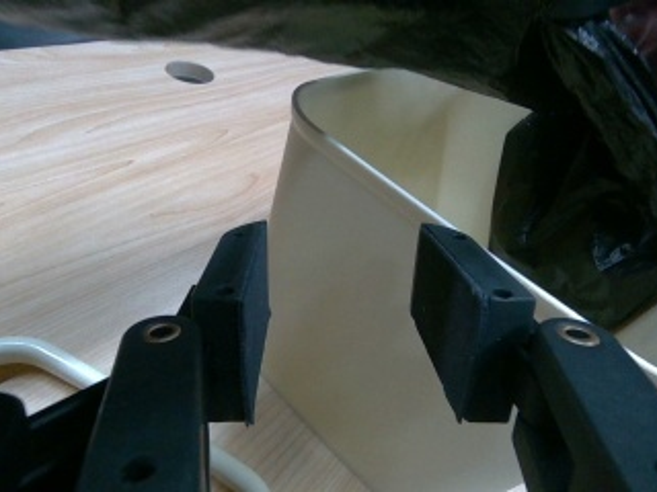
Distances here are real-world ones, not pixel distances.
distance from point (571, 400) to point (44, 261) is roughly 26.5 cm
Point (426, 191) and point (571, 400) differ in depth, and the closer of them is point (571, 400).
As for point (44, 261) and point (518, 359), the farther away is point (44, 261).
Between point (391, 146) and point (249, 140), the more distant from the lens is point (249, 140).
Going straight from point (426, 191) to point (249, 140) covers 18.5 cm.
